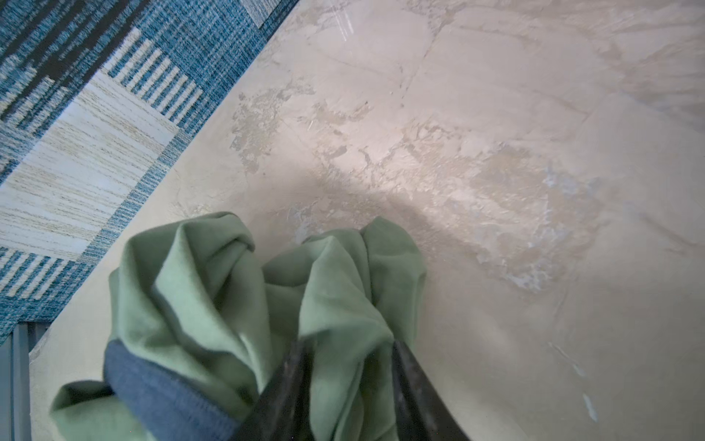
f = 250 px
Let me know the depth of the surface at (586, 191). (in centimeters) Depth: 14.8 cm.
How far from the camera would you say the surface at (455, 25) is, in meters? About 0.237 m.
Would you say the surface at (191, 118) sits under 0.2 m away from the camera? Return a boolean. False
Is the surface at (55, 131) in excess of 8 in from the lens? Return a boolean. True
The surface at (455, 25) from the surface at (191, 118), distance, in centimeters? That's roughly 40.9 cm.
